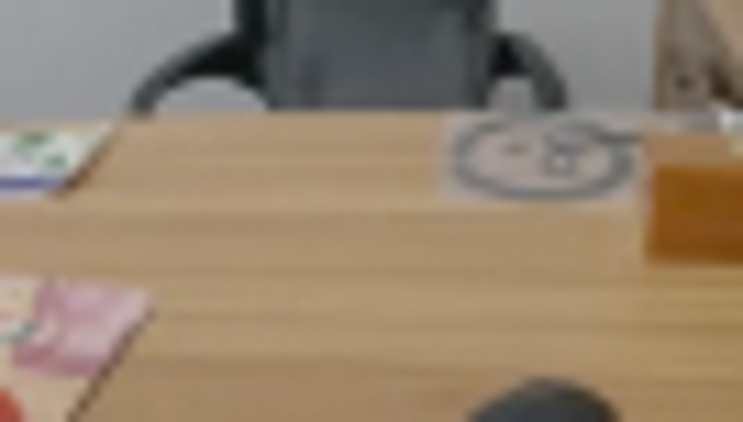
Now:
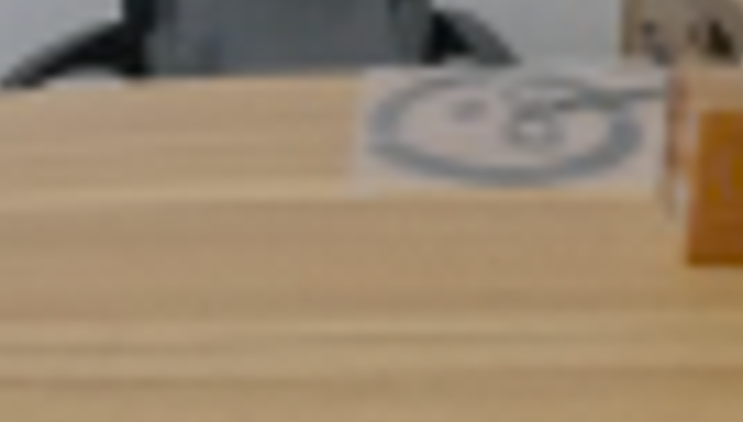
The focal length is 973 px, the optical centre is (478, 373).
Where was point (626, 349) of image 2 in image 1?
[599, 309]
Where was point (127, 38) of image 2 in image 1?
[242, 51]
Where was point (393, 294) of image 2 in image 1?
[464, 272]
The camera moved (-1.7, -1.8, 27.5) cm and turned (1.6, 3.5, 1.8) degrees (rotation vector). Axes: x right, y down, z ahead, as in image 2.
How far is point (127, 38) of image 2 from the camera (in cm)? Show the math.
In image 1: (242, 51)
Lens distortion: too large to triangulate
Depth ≈ 119.6 cm
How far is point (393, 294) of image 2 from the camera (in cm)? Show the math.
In image 1: (464, 272)
Lens distortion: small
Corrected for the turn = (464, 272) rotated by (-1.6, -3.5, -1.8) degrees = (402, 301)
Disparity in x = 402 − 393 = 9 px, too small to triangulate
Depth ≈ 41.0 cm
